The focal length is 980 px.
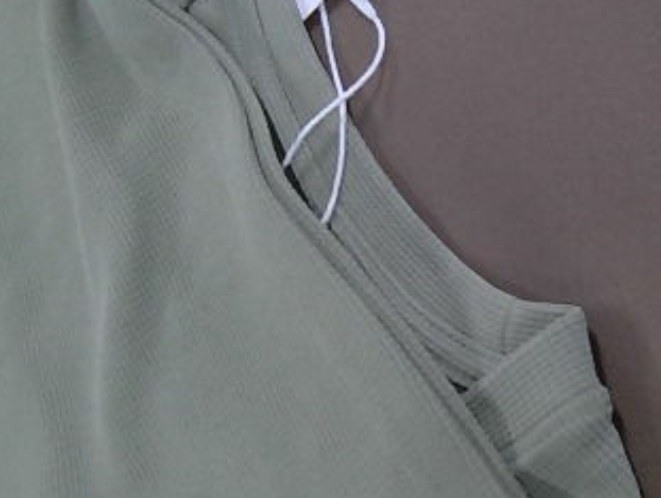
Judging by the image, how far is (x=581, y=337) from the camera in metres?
0.22

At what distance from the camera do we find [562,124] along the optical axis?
0.796 ft

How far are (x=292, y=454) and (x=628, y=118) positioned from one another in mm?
127

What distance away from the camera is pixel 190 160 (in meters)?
0.32

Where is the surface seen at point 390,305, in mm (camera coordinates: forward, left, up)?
(257, -15, -15)

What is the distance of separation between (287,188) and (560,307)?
0.277 ft

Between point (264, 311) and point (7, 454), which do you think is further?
point (7, 454)

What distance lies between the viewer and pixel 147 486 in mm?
302

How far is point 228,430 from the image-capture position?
11.35 inches

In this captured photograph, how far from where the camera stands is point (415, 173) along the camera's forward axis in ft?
0.88

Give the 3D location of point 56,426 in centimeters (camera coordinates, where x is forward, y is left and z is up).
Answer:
(32.9, 8.8, -5.8)

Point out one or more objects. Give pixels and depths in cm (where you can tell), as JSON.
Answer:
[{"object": "white string", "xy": [336, 101]}, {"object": "ribbed collar", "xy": [426, 258], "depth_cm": 25.9}]

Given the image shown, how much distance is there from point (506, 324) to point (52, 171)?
183 millimetres

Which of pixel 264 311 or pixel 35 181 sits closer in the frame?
pixel 264 311

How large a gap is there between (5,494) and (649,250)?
22.9cm

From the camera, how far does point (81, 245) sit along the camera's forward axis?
33.5 cm

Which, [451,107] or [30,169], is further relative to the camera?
[30,169]

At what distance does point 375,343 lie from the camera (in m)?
0.26
